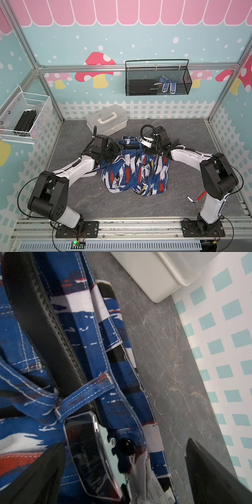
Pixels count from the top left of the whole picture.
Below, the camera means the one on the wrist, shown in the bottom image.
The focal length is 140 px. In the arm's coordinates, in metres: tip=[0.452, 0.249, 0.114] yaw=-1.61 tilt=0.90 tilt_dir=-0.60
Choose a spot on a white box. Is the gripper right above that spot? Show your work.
White box: at (159, 274)
Spot straight below the gripper: (79, 438)
Error right in the image ≈ 0.103 m
Error up in the image ≈ 0.254 m
Image right, in the arm's axes = (cos(yaw), sin(yaw)) = (cos(-1.61), sin(-1.61)) = (-0.039, -0.999)
Image up, in the arm's axes = (-sin(yaw), cos(yaw)) = (0.999, -0.039)
Move = error right × image right + error up × image up = 0.103 × (-0.039, -0.999) + 0.254 × (0.999, -0.039) = (0.250, -0.113) m
Goal = tip + move = (0.452, 0.249) + (0.250, -0.113) = (0.702, 0.136) m
Length of the move = √(0.250² + (-0.113)²) = 0.274 m
Lined up (within 0.02 m)? 0.274 ≥ 0.02, so no
